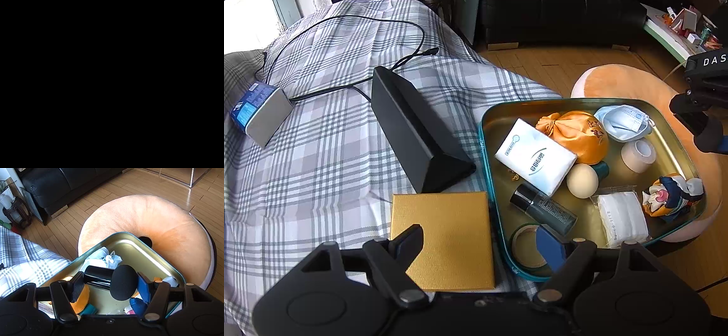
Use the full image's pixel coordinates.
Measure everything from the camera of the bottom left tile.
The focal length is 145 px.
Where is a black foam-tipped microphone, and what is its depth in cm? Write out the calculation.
Location: (122, 282)
Edges: (110, 280), (137, 285)
Span in the image = √((137 - 110)² + (285 - 280)²) = 27 px
True span ≈ 2.5 cm
Depth = focal length · true span / span in the image = 145 · 2.5 / 27 = 13.4 cm
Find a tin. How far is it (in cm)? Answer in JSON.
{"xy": [156, 255], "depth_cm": 27.4}
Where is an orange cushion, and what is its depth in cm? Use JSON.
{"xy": [147, 215], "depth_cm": 37.9}
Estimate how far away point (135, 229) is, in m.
0.383
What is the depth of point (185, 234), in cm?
30.8
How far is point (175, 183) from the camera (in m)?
1.062
